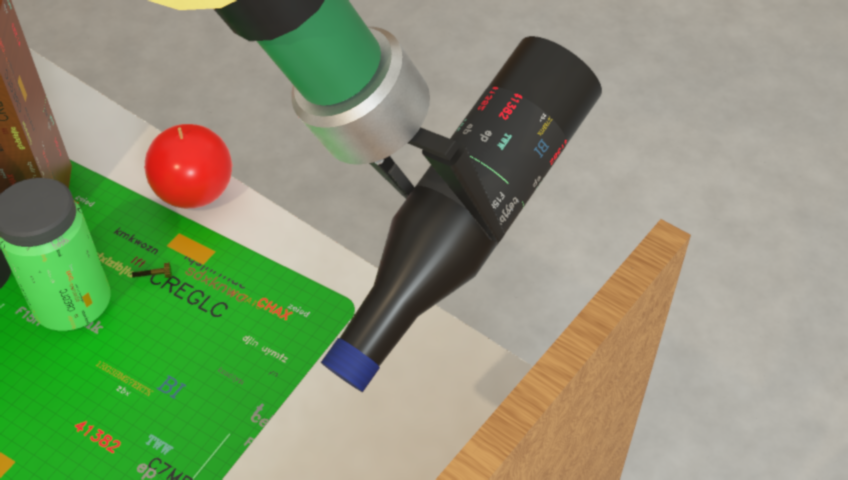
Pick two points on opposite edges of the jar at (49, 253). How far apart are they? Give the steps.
True size ≈ 12.0 cm
Edge pixels: (23, 181), (77, 327)
Size in the image = √((77 - 23)² + (327 - 181)²) = 156 px
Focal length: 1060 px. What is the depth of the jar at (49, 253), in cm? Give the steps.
Distance from the camera = focal length × true size / size in the image = 1060 × 12.0 / 156 = 81.5 cm
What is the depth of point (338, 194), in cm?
174.0
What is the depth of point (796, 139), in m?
1.819
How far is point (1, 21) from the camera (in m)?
0.763
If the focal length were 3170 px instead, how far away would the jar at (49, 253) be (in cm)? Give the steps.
Distance from the camera = focal length × true size / size in the image = 3170 × 12.0 / 156 = 243.8 cm
